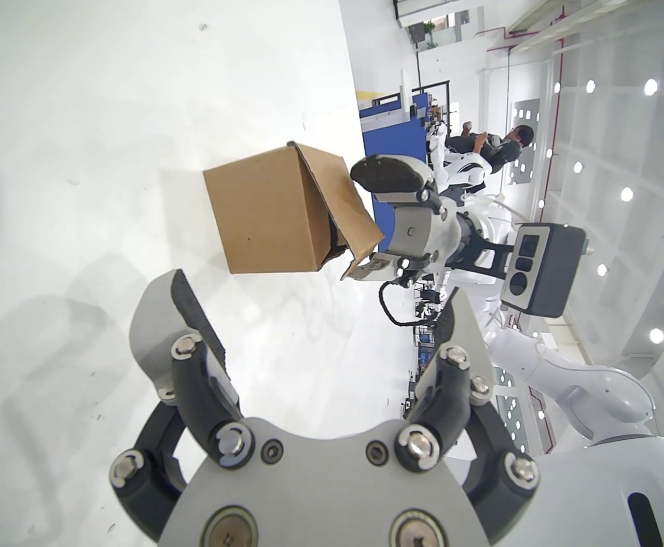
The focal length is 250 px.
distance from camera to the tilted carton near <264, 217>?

174 millimeters

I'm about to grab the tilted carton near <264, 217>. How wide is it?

114 millimeters

